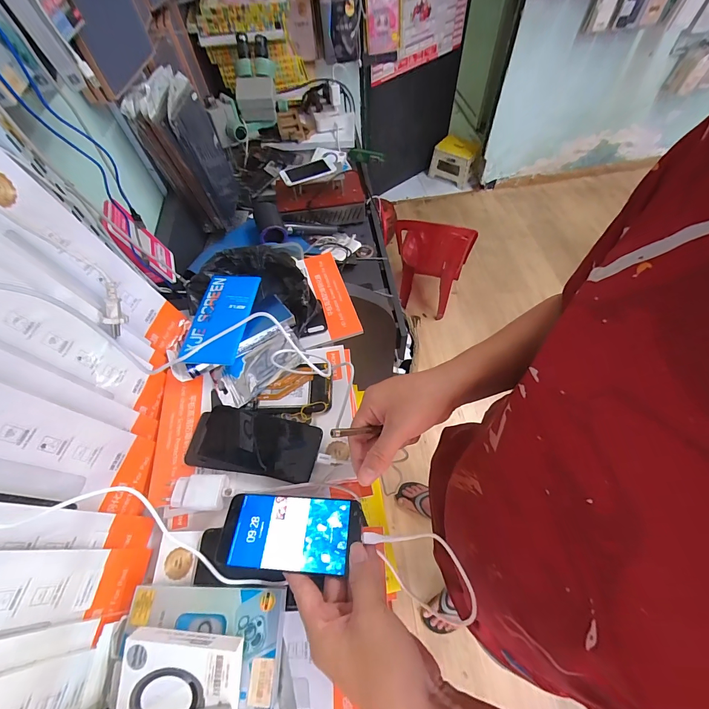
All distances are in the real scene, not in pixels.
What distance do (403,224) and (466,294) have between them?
673mm

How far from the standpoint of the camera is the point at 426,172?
2.386 metres

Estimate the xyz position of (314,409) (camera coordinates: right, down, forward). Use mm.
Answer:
(-56, 76, 470)

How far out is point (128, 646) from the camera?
1.010 feet

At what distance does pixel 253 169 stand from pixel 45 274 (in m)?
0.937

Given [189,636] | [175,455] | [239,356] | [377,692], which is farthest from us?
[239,356]

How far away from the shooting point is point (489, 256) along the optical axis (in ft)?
6.593

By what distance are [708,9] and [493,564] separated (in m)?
2.508

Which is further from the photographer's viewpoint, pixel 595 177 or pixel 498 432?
pixel 595 177

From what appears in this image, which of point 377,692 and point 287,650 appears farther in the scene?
point 287,650

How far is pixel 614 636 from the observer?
19.1 cm

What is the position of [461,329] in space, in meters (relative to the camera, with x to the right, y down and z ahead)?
(0.551, -0.129, 1.735)

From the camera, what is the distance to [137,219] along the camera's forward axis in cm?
55.7

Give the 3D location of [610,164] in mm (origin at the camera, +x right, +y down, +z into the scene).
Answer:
(1578, -1168, 2083)

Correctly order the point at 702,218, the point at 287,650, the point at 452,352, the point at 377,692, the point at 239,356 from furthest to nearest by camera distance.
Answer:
the point at 452,352, the point at 239,356, the point at 287,650, the point at 377,692, the point at 702,218

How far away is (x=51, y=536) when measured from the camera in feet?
1.099

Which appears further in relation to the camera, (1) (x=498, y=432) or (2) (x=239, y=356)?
(2) (x=239, y=356)

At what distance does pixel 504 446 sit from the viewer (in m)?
0.318

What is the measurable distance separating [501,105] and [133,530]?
88.58 inches

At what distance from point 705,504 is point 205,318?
548mm

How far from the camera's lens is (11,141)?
361 millimetres

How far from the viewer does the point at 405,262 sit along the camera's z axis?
1.543m

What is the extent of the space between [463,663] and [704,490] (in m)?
1.289
